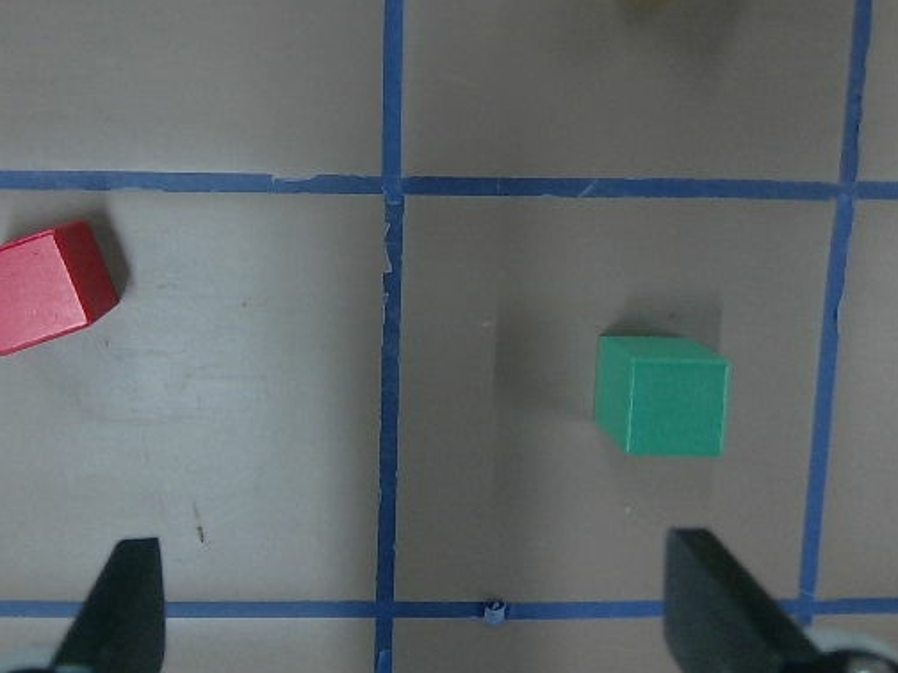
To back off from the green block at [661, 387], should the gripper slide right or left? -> Left
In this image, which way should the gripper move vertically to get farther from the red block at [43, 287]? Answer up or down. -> Down
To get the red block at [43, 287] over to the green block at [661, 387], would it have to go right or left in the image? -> Right
